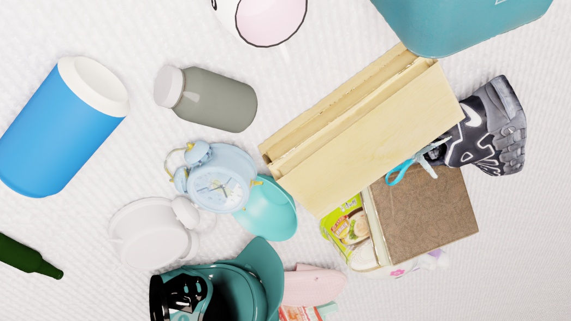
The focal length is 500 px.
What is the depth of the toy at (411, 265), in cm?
100.0
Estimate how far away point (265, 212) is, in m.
0.704
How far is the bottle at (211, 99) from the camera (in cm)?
55.7
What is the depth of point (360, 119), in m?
0.636
